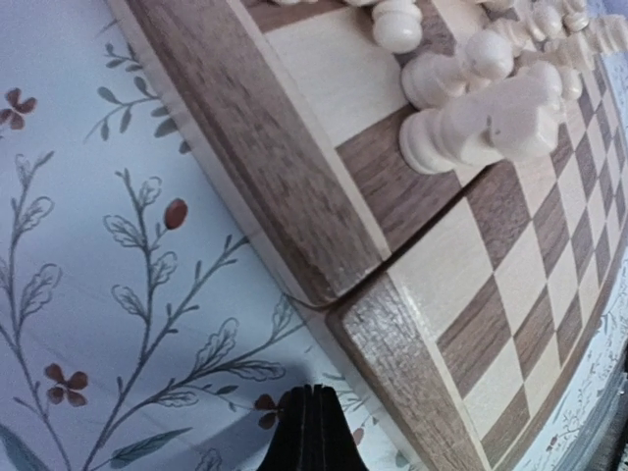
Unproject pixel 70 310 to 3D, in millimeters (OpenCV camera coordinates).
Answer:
(-62, 20, 69)

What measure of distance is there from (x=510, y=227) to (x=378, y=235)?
0.057m

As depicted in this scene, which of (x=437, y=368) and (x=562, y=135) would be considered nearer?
(x=437, y=368)

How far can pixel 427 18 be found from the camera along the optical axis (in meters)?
0.082

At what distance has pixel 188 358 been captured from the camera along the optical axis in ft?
0.267

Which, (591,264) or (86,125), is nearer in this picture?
(86,125)

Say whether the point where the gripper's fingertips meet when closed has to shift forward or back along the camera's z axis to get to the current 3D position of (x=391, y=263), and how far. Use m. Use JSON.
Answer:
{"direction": "back", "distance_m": 0.019}

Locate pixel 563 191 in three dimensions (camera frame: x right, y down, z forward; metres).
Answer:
(0.110, -0.017, 0.117)

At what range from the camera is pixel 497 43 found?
0.057 metres

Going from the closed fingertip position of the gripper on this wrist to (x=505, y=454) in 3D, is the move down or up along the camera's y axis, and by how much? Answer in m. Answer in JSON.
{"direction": "down", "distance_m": 0.048}

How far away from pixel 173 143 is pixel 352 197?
4.7 cm

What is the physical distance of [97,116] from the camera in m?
0.071

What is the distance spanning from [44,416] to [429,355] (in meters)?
0.110

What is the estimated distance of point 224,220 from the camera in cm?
8.5

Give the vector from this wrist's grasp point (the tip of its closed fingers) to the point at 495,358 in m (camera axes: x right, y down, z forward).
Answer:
(0.062, -0.009, 0.002)

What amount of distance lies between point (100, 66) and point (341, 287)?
0.276ft

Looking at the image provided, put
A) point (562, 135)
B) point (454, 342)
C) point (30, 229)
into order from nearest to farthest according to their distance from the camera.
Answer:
point (30, 229), point (454, 342), point (562, 135)

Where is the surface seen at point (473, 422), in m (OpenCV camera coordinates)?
(0.056, 0.067, 0.094)

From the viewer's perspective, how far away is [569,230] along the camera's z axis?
0.120m

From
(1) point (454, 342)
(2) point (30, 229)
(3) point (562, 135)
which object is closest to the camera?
(2) point (30, 229)

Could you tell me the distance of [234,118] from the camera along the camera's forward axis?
0.061 meters

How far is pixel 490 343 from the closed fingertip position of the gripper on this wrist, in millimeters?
60

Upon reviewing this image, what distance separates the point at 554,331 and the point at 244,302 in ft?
0.433

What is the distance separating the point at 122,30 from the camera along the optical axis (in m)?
0.070

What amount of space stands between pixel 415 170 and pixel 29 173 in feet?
0.321

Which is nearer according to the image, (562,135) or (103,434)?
(103,434)

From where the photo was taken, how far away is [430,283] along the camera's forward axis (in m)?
0.081
